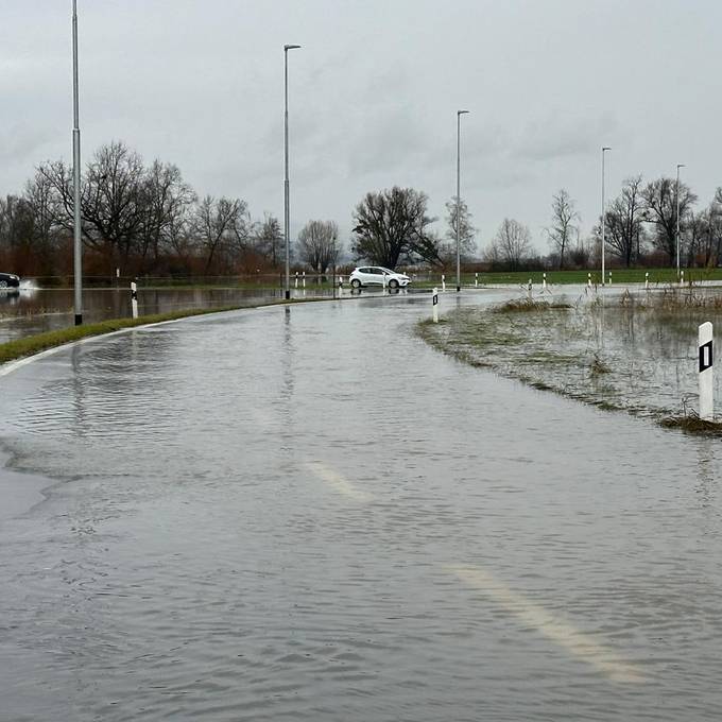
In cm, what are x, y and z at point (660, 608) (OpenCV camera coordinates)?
(141, 117, 590)

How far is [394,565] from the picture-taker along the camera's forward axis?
681 cm

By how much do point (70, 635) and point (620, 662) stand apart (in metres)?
2.36

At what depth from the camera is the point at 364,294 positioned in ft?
246

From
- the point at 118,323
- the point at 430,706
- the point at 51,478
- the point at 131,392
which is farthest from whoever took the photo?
the point at 118,323

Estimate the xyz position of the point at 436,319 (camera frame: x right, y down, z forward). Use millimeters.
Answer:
(2257, -1247, 37219)

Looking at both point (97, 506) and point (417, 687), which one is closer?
point (417, 687)

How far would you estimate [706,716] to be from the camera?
4480 mm

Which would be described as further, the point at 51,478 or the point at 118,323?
the point at 118,323

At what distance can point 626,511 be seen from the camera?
8336 millimetres

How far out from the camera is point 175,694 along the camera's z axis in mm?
4730

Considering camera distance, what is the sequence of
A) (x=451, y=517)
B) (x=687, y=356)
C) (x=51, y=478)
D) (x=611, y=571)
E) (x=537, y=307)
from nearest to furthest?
1. (x=611, y=571)
2. (x=451, y=517)
3. (x=51, y=478)
4. (x=687, y=356)
5. (x=537, y=307)

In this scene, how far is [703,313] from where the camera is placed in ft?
132

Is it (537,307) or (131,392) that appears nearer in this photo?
(131,392)

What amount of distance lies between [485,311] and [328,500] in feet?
122

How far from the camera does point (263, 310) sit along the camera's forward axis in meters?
46.5

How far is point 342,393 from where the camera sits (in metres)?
16.2

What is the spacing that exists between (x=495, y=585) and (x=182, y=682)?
202 cm

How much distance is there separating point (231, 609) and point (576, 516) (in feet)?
9.91

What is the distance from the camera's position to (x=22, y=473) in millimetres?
10008

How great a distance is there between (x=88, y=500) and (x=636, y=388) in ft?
32.4

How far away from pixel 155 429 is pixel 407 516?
5.11 m

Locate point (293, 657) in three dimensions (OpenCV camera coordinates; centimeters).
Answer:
(-28, 123, 519)
